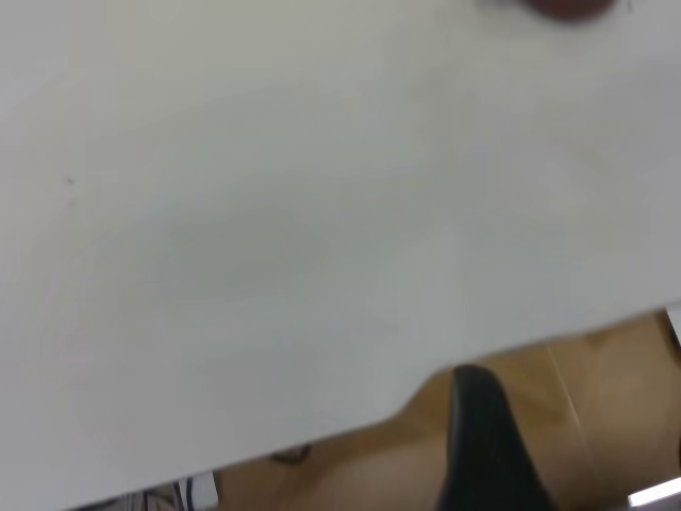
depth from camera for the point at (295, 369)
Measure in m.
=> 0.454
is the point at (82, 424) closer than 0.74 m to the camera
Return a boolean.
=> true
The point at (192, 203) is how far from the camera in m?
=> 0.490
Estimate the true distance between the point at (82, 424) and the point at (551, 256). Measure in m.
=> 0.349
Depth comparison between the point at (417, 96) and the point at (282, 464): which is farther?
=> point at (282, 464)
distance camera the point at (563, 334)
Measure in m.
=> 0.464
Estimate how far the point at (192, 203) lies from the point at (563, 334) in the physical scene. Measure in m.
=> 0.287
